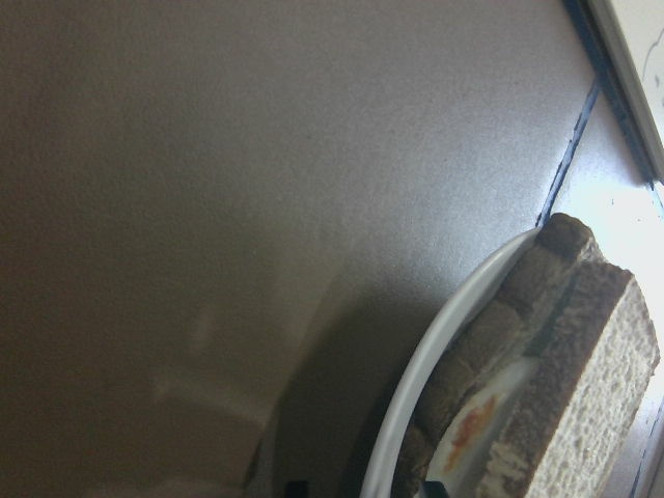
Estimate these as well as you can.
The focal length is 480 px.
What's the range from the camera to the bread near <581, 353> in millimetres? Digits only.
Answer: 160
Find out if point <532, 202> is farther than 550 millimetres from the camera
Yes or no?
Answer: no
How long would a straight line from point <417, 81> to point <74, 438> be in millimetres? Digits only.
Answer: 158
